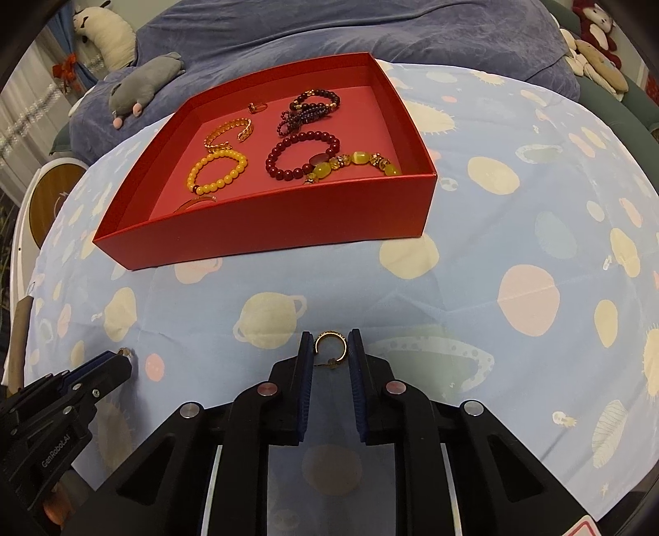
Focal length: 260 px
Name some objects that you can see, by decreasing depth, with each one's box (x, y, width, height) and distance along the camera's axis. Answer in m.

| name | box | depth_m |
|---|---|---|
| gold ring | [248, 102, 20, 12] | 0.253 |
| gold bracelet | [204, 118, 49, 35] | 0.231 |
| yellow stone bracelet | [187, 149, 61, 46] | 0.197 |
| dark red bead bracelet | [265, 131, 75, 50] | 0.191 |
| gold bracelet | [304, 151, 97, 33] | 0.176 |
| red box | [93, 53, 344, 217] | 0.127 |

